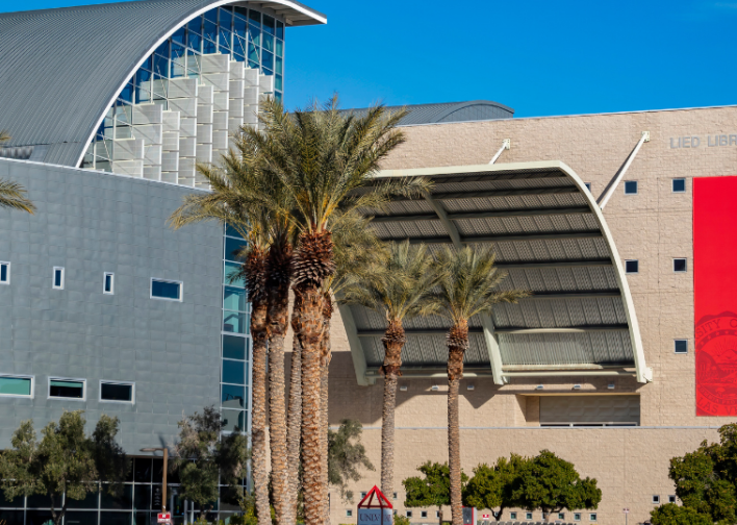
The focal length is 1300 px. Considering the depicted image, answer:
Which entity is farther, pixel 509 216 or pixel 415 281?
pixel 509 216

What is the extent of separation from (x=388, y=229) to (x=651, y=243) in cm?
1542

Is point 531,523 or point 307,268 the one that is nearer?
point 307,268

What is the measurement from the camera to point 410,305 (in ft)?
190

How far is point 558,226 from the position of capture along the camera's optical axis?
2888 inches

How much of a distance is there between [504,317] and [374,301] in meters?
21.3

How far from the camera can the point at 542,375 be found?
256 ft

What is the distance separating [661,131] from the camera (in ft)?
247

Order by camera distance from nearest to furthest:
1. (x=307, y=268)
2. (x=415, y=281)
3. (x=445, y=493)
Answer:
1. (x=307, y=268)
2. (x=415, y=281)
3. (x=445, y=493)

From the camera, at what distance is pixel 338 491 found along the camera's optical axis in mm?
77214

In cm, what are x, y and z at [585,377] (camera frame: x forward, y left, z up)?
(7727, -1289, -683)

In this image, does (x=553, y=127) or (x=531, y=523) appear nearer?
(x=531, y=523)

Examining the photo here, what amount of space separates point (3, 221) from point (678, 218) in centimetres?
3729

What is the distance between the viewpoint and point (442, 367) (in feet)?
262

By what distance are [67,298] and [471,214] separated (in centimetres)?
2396

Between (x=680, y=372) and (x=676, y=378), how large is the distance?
0.44 meters

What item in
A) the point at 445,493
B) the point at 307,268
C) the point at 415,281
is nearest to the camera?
the point at 307,268

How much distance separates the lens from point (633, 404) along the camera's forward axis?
255ft

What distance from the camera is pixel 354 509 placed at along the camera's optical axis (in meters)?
76.1

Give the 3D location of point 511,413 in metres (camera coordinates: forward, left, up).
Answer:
(78.86, -8.67, -9.11)

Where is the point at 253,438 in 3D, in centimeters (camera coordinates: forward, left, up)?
(4473, 396, -603)

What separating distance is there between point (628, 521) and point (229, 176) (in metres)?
38.6

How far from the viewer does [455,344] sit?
60.4 metres
